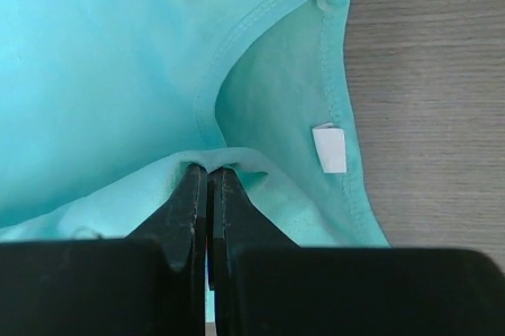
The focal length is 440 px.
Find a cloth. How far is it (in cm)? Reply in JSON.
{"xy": [85, 24], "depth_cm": 26.9}
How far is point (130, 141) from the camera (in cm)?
27.8
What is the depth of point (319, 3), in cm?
24.1
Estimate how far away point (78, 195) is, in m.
0.291
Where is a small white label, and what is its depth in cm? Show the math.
Position in the image: (328, 137)
Endpoints: (326, 123), (336, 173)
Size in the image = sqrt((336 - 326)^2 + (173 - 123)^2) = 51 px
True size ≈ 3.0 cm
Depth = focal length * true size / size in the image = 440 * 3.0 / 51 = 25.9 cm
